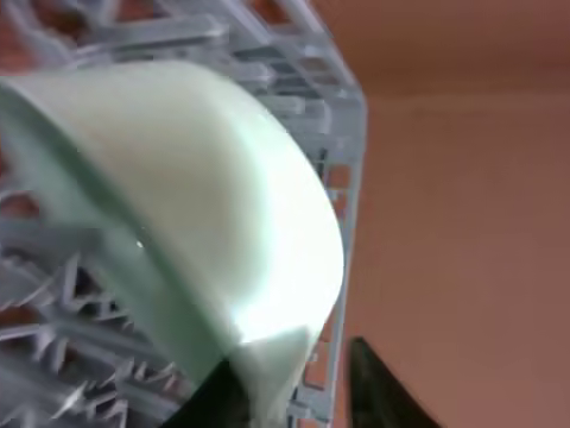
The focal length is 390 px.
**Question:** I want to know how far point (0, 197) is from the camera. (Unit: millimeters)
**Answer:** 184 millimeters.

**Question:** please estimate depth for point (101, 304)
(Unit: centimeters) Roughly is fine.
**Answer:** 23 centimeters.

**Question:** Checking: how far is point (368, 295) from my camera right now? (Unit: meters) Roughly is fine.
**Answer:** 0.57 meters.

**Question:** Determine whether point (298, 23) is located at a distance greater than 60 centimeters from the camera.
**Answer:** No.

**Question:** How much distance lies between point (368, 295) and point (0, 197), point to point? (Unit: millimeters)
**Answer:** 486 millimeters.

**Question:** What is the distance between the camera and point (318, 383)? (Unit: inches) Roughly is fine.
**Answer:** 17 inches.

